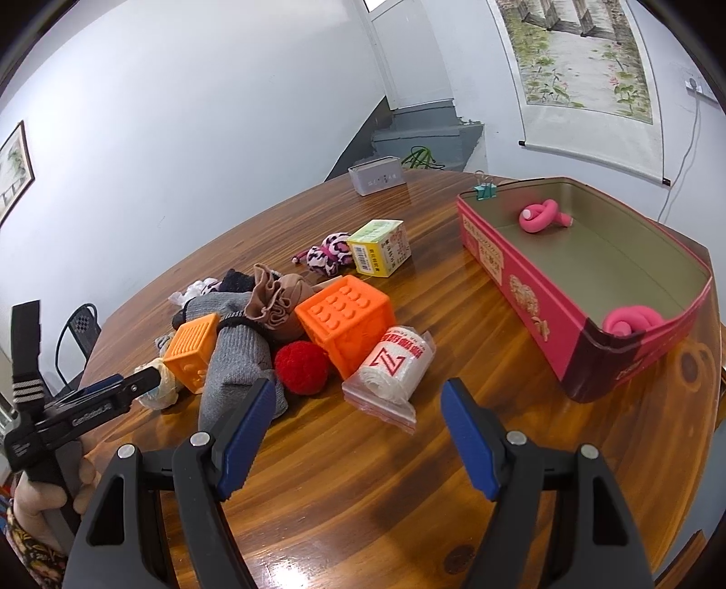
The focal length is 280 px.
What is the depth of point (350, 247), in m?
0.301
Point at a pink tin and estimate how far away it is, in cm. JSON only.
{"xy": [585, 295], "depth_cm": 18.3}
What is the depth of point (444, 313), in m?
0.229
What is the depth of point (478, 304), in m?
0.224
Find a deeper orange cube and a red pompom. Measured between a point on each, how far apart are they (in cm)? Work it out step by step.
Deeper orange cube: at (346, 317), depth ≈ 18.1 cm
Red pompom: at (301, 367), depth ≈ 18.6 cm
Difference across the image ≈ 4.7 cm
Depth difference = 18.6 - 18.1 = 0.5 cm
Straight-line distance = √(difference across the image² + depth difference²) = √(4.7² + 0.5²) = 4.7 cm
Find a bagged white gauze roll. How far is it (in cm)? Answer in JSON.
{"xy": [394, 367], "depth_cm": 16.0}
